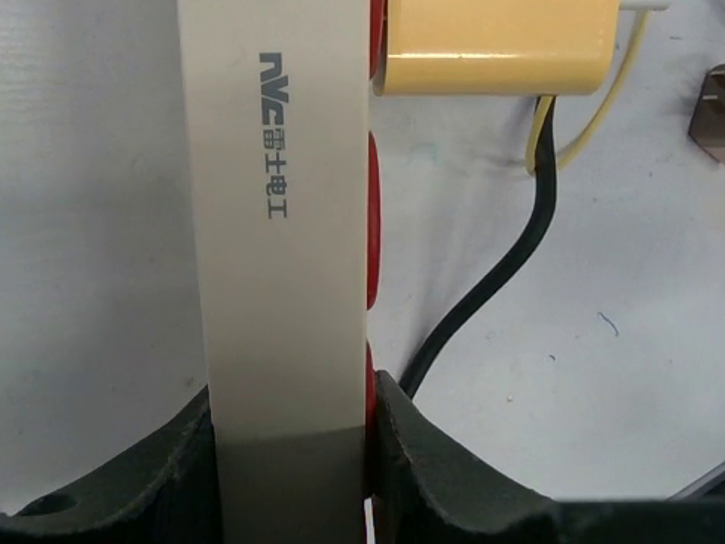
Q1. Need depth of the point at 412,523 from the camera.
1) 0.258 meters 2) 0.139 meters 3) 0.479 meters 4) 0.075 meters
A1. 4

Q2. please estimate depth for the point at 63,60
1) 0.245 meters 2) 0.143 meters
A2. 2

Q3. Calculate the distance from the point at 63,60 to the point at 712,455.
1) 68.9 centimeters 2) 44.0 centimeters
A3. 2

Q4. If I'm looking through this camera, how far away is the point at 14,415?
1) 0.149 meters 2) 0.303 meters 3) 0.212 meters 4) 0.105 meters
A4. 1

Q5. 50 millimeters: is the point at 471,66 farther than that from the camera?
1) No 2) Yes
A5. 2

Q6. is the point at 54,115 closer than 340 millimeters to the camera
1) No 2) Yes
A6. 2

